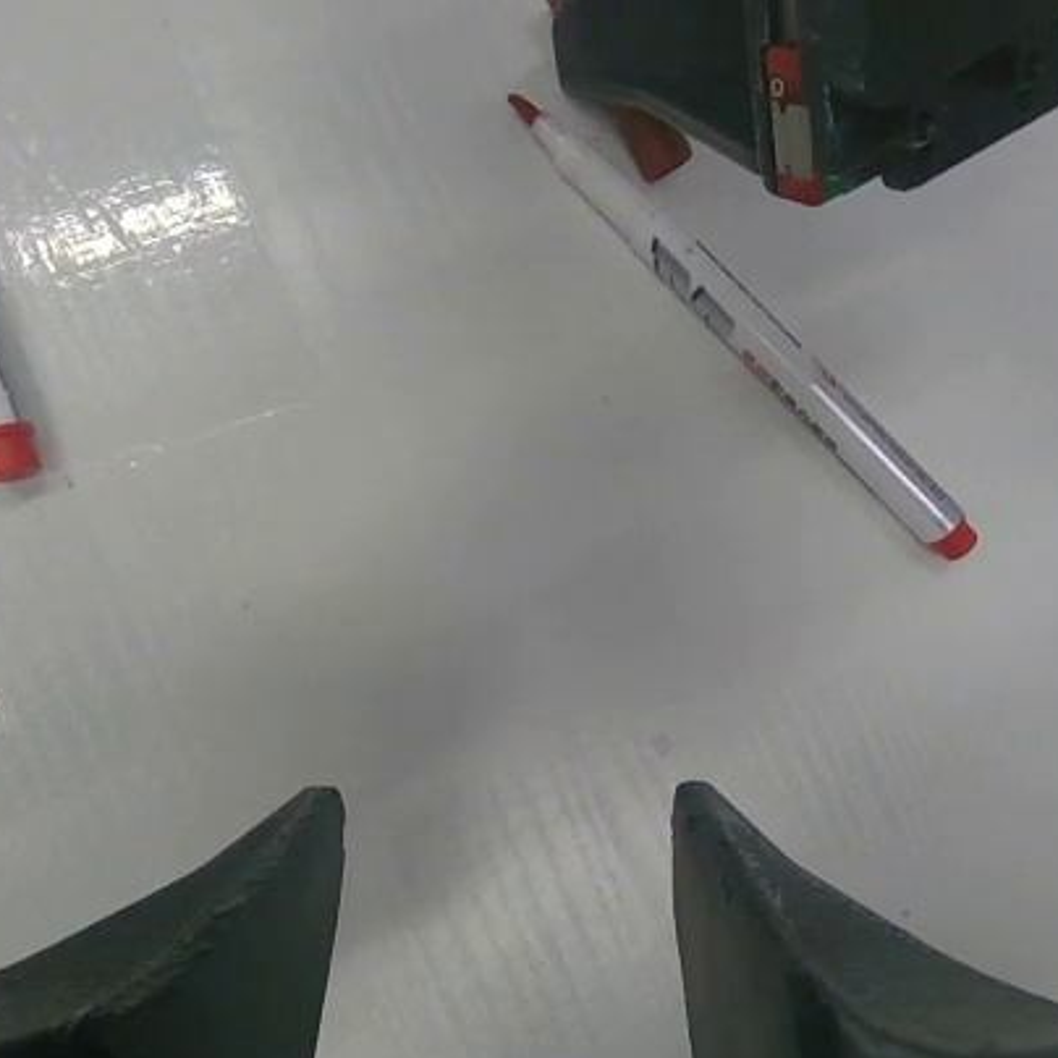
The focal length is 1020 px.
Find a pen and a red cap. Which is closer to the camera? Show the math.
Pen: at (682, 260), depth ~ 20.4 cm
Red cap: at (6, 449), depth ~ 16.4 cm
Comparison: 16.4 < 20.4
Answer: red cap
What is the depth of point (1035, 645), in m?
0.241
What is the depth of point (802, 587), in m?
0.220
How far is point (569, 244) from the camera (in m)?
0.203
